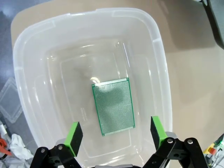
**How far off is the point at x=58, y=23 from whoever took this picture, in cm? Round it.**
15 cm

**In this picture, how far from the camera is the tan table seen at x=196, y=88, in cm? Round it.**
33 cm

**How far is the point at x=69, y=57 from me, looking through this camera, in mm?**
238 mm

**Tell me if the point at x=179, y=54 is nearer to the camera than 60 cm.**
Yes

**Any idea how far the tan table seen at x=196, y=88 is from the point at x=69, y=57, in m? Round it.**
0.36 m

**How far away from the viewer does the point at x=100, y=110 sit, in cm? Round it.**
26 cm

